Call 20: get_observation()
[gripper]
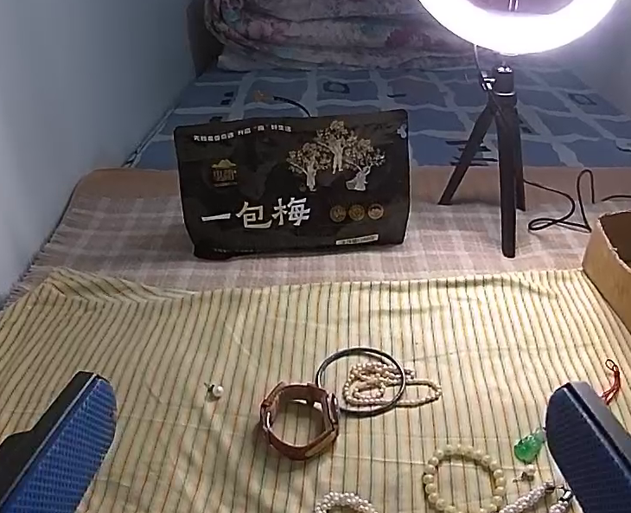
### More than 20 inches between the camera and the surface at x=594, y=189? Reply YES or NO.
YES.

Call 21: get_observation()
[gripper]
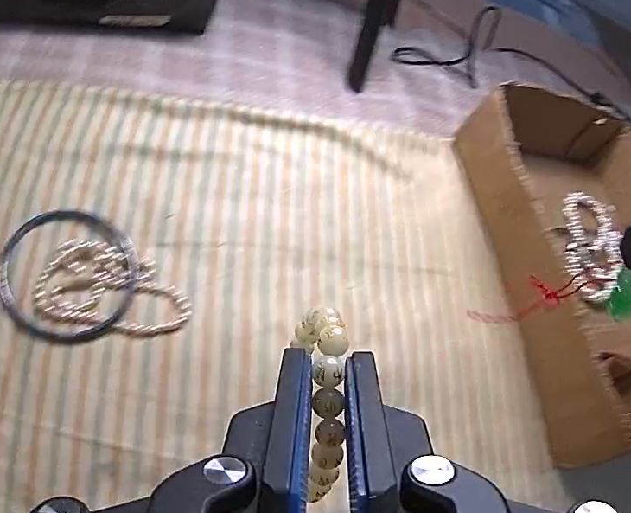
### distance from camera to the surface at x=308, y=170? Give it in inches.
Around 12.9 inches.

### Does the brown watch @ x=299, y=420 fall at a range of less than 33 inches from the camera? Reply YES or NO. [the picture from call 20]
YES.

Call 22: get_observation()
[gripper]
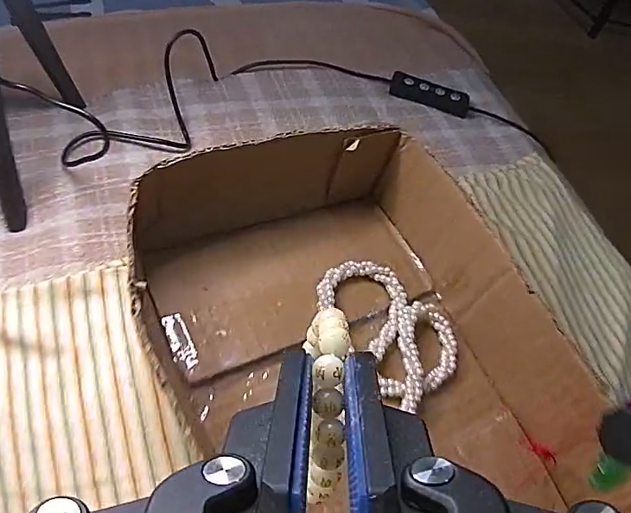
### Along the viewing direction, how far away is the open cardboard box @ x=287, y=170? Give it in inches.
Around 11.5 inches.

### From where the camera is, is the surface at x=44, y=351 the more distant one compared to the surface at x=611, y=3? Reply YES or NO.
NO.

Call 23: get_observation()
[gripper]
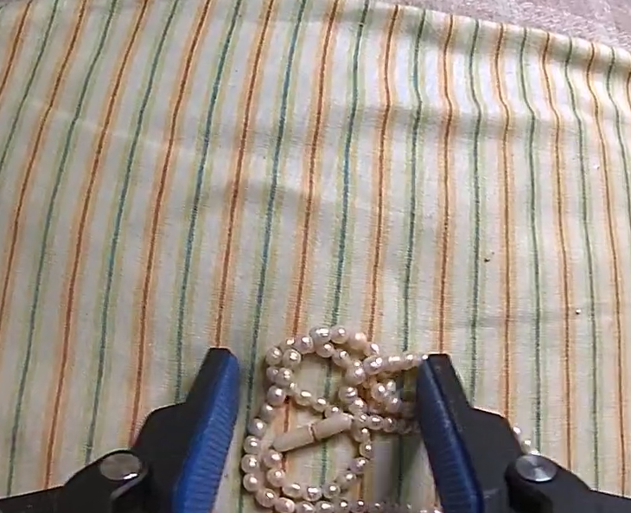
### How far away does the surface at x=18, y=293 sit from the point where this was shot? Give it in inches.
Around 4.5 inches.

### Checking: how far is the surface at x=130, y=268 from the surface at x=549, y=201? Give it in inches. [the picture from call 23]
Around 4.6 inches.

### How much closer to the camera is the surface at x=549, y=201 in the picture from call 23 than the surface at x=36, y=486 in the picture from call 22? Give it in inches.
2.3 inches.

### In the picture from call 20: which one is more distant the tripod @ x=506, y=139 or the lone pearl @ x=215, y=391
The tripod.

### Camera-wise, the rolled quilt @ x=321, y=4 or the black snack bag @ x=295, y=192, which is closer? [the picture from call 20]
The black snack bag.

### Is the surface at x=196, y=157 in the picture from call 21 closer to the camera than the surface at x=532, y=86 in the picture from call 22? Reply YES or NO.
YES.

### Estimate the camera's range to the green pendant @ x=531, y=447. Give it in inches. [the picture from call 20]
Around 13.9 inches.

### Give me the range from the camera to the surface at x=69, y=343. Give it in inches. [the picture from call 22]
Around 9.8 inches.

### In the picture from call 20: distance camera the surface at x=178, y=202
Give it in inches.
Around 26.6 inches.

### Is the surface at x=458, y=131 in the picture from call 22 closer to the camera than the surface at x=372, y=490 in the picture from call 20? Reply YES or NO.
NO.

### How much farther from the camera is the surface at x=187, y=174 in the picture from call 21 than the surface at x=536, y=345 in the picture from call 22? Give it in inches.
1.5 inches.

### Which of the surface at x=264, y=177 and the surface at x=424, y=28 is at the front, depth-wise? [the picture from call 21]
The surface at x=264, y=177.

